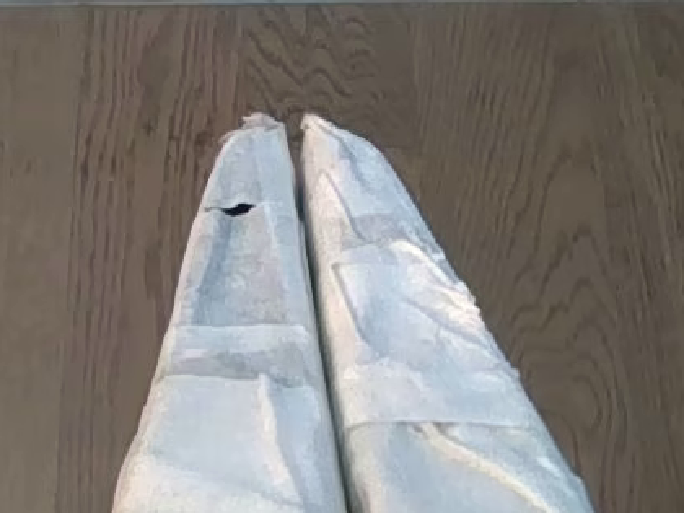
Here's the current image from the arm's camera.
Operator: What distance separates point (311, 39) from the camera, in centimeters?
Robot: 84 cm
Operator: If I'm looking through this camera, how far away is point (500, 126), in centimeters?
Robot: 82 cm
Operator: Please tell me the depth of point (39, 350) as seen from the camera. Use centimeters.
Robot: 72 cm
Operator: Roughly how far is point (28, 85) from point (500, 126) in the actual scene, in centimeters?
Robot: 36 cm
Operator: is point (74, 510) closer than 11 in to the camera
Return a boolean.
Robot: false
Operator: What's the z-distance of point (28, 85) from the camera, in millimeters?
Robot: 796 mm
